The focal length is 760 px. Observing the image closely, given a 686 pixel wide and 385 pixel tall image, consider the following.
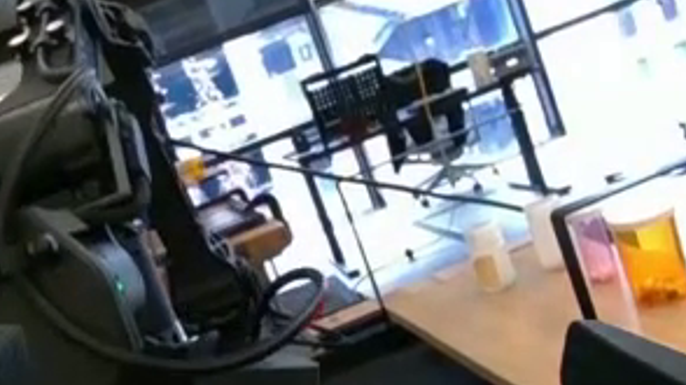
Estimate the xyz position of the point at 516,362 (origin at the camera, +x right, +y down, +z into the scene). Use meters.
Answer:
(0.119, 0.119, 0.542)

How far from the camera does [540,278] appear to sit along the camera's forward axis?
0.696 metres

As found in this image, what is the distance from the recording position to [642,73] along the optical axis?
3.936 metres

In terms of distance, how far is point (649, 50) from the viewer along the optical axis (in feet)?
12.904

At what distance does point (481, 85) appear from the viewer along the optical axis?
3.733 metres

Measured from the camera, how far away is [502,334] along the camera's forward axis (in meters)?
0.597

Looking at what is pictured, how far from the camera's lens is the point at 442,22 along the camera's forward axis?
13.176ft

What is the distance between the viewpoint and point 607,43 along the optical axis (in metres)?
3.947

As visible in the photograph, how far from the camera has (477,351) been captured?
582 mm

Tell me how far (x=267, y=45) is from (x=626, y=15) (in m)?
1.746

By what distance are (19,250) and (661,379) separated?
231mm

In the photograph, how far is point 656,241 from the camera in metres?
0.568

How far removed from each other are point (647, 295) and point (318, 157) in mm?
3146

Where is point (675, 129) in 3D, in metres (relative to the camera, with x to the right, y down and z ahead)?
(1.585, -0.295, 3.920)

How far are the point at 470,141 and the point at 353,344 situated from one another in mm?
3016

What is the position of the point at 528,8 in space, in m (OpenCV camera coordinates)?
(0.908, -0.914, 4.012)
